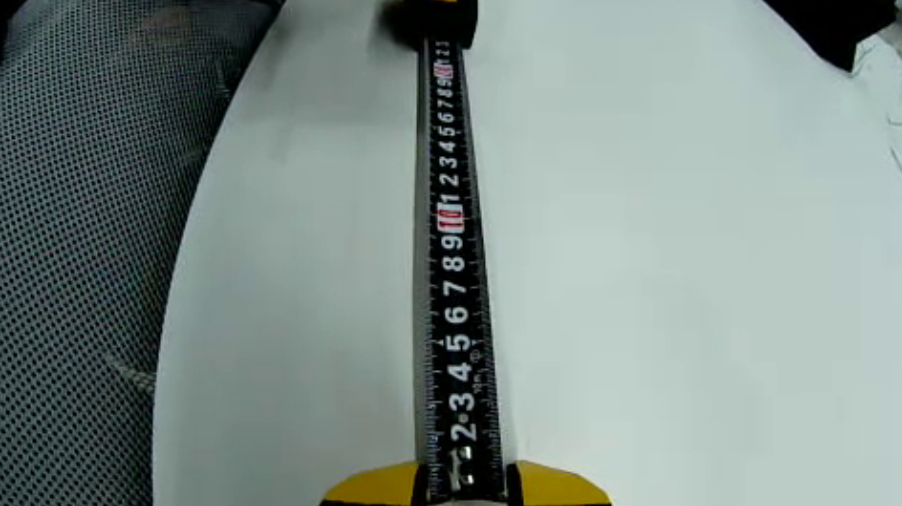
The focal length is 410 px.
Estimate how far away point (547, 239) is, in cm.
16.6
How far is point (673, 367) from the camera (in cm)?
14.3
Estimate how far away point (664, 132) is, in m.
0.196
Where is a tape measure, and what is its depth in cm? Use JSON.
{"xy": [459, 413], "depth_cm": 12.5}
